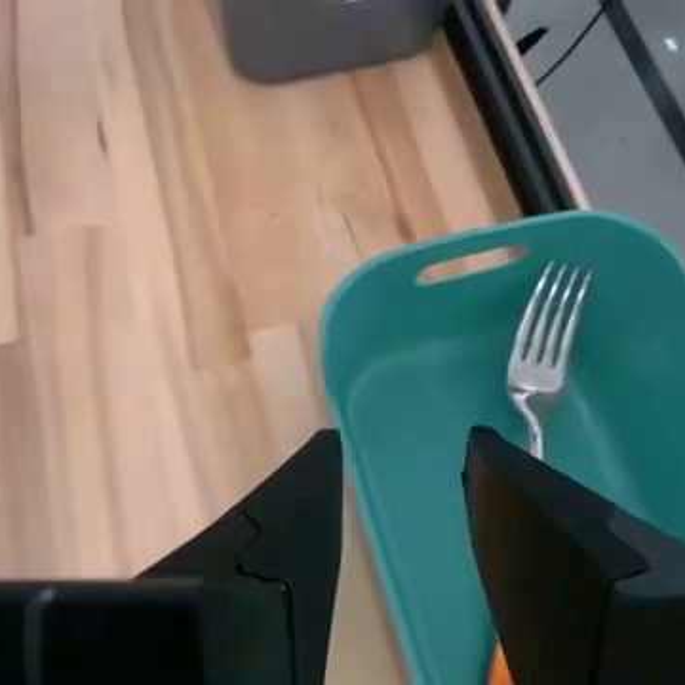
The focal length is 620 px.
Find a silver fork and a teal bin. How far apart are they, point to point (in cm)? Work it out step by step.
Silver fork: at (539, 358), depth ≈ 26.9 cm
Teal bin: at (663, 434), depth ≈ 25.6 cm
Gap across the image ≈ 5.7 cm
Depth gap = 26.9 − 25.6 = 1.3 cm
Total distance = √(gap across the image² + depth gap²) = √(5.7² + 1.3²) = 5.8 cm
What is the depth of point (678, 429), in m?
0.248
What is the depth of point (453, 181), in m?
0.326
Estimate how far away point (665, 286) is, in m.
0.239
